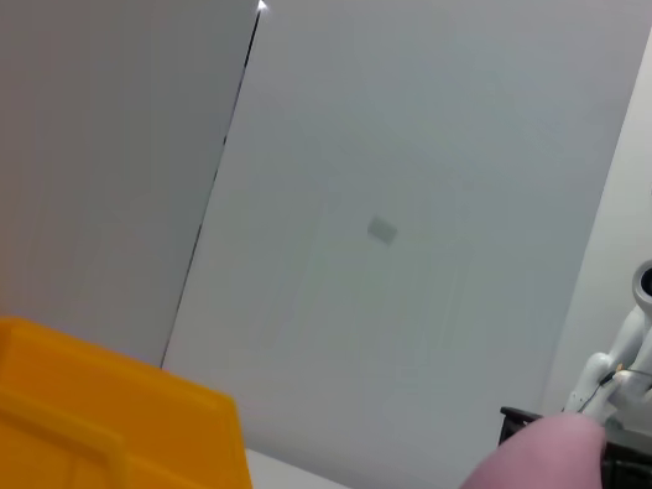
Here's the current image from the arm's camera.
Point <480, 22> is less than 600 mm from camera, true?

No

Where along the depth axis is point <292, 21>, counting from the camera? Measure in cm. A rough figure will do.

83

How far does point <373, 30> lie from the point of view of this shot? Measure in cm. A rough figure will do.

81

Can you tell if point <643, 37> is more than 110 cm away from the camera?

No

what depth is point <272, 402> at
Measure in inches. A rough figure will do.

32

